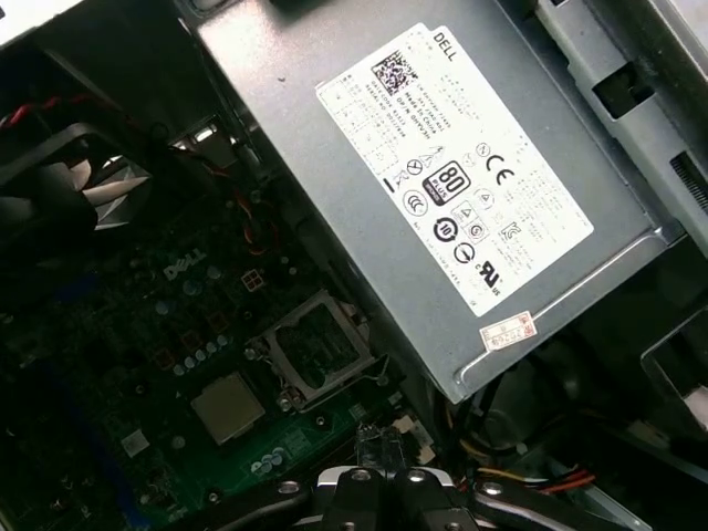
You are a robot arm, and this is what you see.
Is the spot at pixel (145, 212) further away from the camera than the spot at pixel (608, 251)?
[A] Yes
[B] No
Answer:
[A]
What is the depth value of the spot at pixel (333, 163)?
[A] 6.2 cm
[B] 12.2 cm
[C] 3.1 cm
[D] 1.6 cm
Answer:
[B]
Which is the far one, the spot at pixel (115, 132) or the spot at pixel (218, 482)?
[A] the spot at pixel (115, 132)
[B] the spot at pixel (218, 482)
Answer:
[B]
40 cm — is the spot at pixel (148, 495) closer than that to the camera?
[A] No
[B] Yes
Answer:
[B]
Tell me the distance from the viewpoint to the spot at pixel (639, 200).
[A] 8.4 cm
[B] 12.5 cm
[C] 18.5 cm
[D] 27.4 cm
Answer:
[B]
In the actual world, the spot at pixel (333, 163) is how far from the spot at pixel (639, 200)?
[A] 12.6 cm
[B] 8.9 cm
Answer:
[B]
